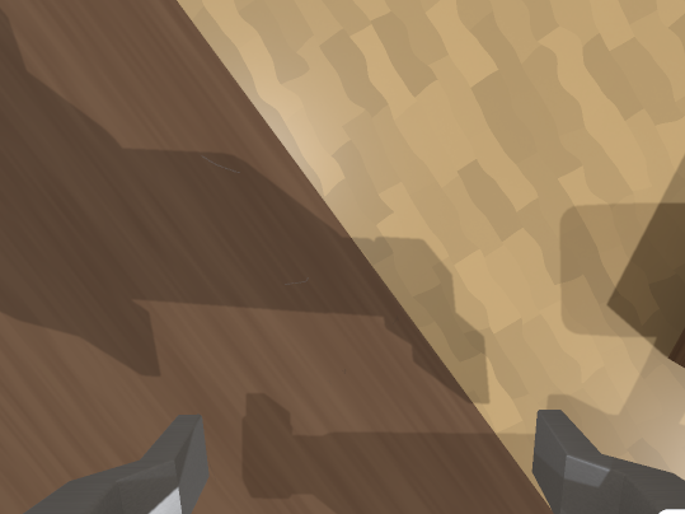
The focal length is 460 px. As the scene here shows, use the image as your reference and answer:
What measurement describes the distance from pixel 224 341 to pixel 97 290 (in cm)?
5.1

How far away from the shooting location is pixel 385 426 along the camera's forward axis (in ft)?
0.538

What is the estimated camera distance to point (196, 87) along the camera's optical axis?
0.527 feet

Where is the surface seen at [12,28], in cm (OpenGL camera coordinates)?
(-11.5, 7.9, -16.8)

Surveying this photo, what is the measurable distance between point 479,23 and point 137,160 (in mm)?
124

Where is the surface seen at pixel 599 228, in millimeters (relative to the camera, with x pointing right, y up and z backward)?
(84, 9, -147)

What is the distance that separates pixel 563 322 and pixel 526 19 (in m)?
0.099

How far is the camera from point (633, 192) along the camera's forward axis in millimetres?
144

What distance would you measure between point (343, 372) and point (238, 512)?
71mm

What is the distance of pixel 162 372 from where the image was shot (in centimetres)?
17.4

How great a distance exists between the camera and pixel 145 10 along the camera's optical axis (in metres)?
0.160

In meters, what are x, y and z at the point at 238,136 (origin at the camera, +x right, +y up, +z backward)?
(-0.035, 0.041, -0.160)

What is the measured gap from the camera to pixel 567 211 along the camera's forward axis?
0.484 ft

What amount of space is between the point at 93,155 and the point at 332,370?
0.115m

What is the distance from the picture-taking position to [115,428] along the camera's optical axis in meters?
0.179

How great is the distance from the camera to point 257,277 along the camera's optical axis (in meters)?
0.165

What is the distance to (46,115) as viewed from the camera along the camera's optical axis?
0.555ft
